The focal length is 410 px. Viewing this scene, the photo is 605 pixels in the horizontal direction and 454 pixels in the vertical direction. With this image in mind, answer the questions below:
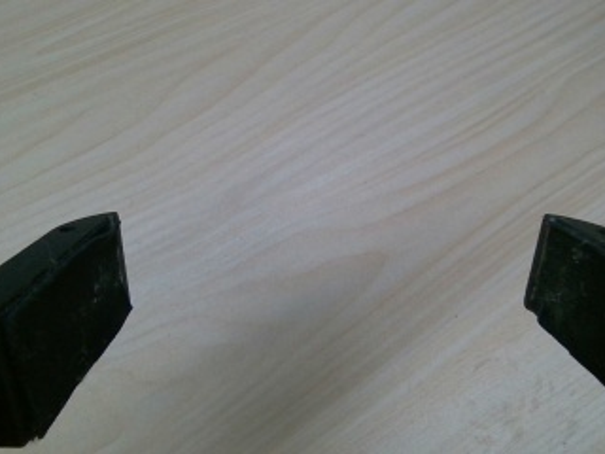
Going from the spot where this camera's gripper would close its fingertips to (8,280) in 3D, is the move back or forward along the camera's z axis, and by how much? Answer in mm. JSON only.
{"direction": "back", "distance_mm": 48}

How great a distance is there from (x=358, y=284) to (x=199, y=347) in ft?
0.235

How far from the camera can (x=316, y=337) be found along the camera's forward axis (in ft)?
0.560

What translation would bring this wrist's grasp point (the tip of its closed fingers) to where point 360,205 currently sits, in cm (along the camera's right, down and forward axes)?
(1.8, -1.2, 8.1)

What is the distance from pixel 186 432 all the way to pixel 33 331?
0.372ft

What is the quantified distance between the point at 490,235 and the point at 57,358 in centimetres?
17.7

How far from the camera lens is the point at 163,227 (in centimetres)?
18.6

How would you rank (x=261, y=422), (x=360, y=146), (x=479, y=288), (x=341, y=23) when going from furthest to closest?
(x=341, y=23), (x=360, y=146), (x=479, y=288), (x=261, y=422)

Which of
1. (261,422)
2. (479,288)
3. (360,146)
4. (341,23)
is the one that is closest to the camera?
(261,422)

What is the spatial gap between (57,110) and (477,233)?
0.215 meters

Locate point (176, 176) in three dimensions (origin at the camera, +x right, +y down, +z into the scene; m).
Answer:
(-0.060, -0.024, 0.195)

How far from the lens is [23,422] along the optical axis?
0.206 ft

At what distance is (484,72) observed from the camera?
223mm

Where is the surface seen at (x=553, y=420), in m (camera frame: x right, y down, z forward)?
(0.099, 0.077, 0.162)

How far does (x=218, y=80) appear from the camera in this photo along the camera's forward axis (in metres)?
0.215

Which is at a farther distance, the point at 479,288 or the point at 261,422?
the point at 479,288

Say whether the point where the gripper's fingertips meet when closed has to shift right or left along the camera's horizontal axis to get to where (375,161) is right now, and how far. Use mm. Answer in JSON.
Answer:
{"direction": "right", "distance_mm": 27}

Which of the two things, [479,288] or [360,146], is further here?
[360,146]

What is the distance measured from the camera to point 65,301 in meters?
0.069

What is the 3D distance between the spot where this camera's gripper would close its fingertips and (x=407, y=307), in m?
0.081

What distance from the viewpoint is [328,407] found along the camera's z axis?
0.529 ft

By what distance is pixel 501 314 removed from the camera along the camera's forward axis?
17.6cm

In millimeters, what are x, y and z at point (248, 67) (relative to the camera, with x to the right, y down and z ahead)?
(-29, -85, 219)

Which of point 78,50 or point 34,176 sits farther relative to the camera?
point 78,50

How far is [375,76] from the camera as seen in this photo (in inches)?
8.65

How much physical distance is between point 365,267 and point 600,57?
18.5cm

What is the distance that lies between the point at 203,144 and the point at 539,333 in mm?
175
